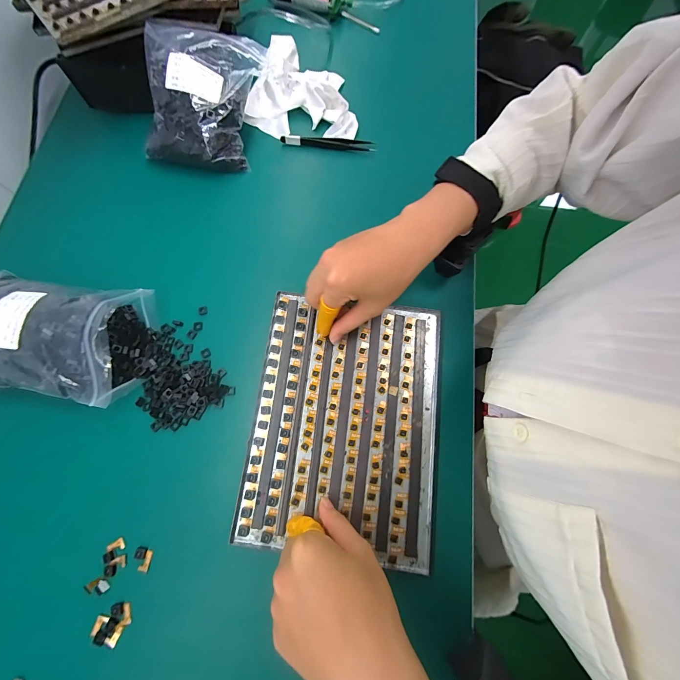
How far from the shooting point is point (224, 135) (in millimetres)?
366

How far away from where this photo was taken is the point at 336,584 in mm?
186

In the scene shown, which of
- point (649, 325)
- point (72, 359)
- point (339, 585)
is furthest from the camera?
point (72, 359)

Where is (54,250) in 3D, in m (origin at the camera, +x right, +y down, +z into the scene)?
(-0.388, -0.119, 0.405)

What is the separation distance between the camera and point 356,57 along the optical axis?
2.036 feet

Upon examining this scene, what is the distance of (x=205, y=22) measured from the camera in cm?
36.0

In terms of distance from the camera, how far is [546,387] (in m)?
0.205

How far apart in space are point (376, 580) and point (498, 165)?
1.076 ft

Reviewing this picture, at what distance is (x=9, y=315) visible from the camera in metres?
0.263

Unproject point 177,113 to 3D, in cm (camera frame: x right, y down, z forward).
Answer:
(-19.1, -26.3, 35.2)

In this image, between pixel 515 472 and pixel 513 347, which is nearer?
pixel 515 472

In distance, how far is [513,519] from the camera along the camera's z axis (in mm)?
222

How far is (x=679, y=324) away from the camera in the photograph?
0.512ft

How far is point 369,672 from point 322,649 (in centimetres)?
2.9

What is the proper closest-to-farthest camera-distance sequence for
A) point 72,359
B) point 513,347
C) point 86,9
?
point 513,347 < point 72,359 < point 86,9

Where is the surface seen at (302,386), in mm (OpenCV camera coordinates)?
(-39, 50, 315)

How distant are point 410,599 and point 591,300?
26.4 centimetres

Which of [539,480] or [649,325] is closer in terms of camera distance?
[649,325]

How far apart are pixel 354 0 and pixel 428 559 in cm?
74.5

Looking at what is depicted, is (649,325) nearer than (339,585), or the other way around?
(649,325)

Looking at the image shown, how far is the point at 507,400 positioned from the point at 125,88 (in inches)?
22.64

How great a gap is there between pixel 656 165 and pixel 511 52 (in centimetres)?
84.0

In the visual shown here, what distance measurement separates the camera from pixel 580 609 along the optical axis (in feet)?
0.570
